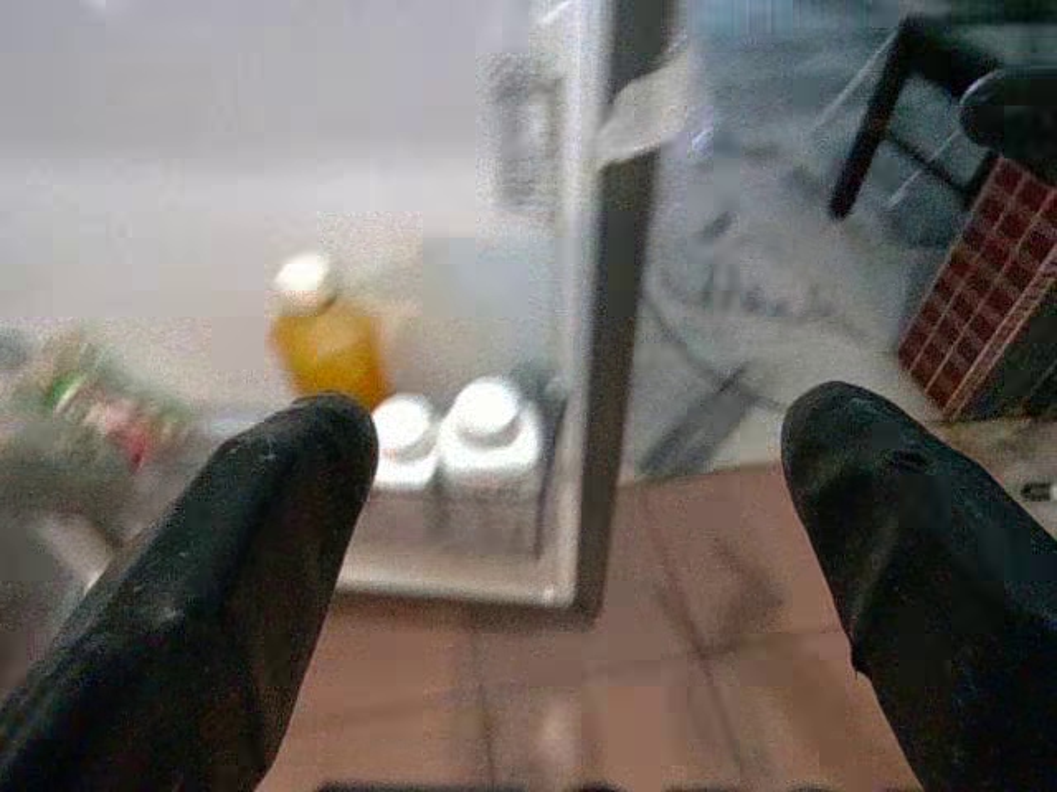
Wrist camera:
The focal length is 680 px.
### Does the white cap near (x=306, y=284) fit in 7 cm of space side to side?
Yes

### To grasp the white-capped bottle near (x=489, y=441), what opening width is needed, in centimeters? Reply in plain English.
To fit around the white-capped bottle near (x=489, y=441), the fingers should spread 6.4 cm.

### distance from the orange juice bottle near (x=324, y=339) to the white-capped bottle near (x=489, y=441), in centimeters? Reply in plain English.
The estimated distance from the white-capped bottle near (x=489, y=441) to the orange juice bottle near (x=324, y=339) is 11.7 cm.

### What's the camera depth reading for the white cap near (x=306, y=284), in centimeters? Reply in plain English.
Measured from the camera, the white cap near (x=306, y=284) is 39.5 cm away.

